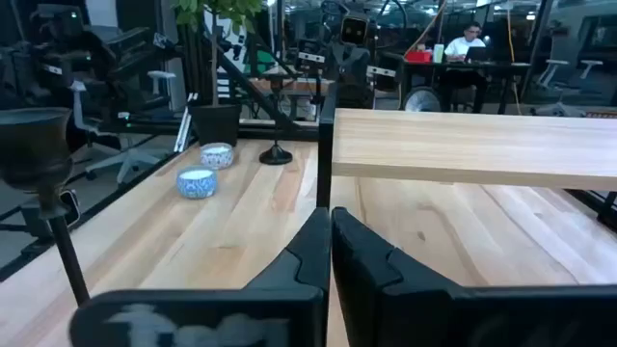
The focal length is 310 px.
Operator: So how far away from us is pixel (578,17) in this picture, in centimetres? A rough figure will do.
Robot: It's about 360 centimetres away.
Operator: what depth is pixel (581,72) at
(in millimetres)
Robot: Its depth is about 3821 millimetres.
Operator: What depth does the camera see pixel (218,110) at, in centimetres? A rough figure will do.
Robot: Approximately 66 centimetres.
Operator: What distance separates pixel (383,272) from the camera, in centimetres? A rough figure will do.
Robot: Around 7 centimetres.
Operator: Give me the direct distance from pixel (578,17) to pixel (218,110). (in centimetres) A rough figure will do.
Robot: Looks like 475 centimetres.
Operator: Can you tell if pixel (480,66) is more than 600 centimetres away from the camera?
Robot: no
